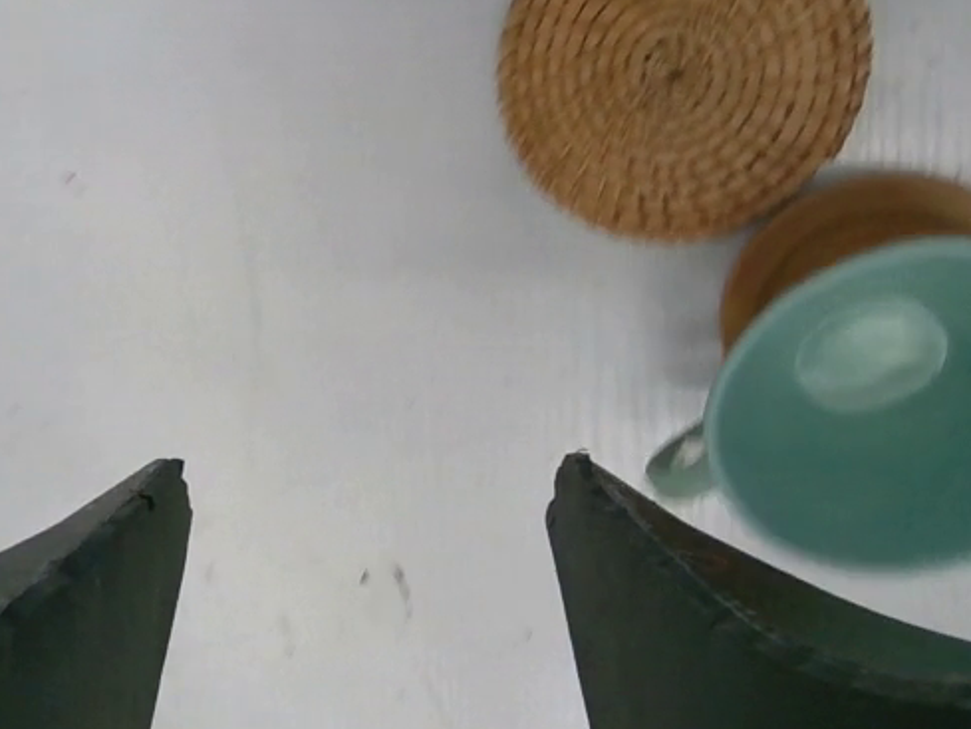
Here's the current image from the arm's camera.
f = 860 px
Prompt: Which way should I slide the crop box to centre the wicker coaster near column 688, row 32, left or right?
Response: Right

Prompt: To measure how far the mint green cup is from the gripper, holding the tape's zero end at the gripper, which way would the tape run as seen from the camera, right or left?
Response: Right

